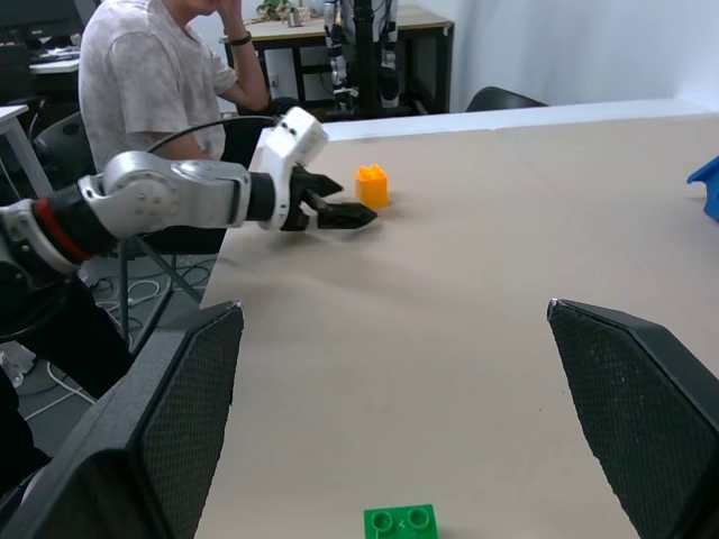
Is the person at (156, 69) farther from the camera than the yellow-orange cube at (373, 184), or is it the other way around?
a. the yellow-orange cube
b. the person
=> b
Could you estimate how far point (463, 303) is from the camera?
a. 359 mm
b. 737 mm
=> a
how far away is point (463, 303) from the yellow-orange cube at (373, 184)
a. 211 mm
b. 28 mm
c. 108 mm
d. 55 mm
=> a
Camera-wise, point (591, 215) or point (365, 279), which is closer?
a. point (591, 215)
b. point (365, 279)
=> b
Checking: how far is point (118, 65) from my camera right now?
a. 575 mm
b. 1136 mm
c. 409 mm
d. 808 mm
=> d
How far is point (591, 215) away from the person at (156, 69)?
a. 785 mm
b. 1303 mm
=> a
How far is point (612, 327) from me, looking through this camera?
a. 51 mm
b. 78 mm
=> b
In terms of distance to the camera, which is greater: point (208, 89) or point (406, 336)?
a. point (406, 336)
b. point (208, 89)
=> b
